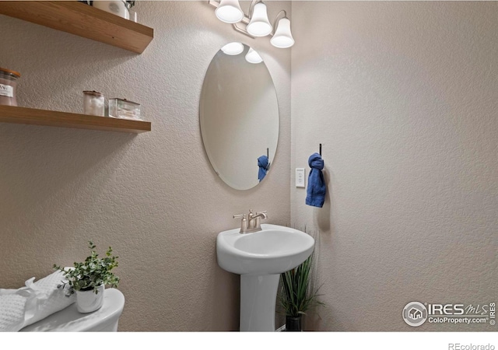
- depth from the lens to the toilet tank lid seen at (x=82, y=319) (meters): 0.98
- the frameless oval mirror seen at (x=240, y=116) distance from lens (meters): 1.66
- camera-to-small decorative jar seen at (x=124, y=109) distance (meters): 1.17
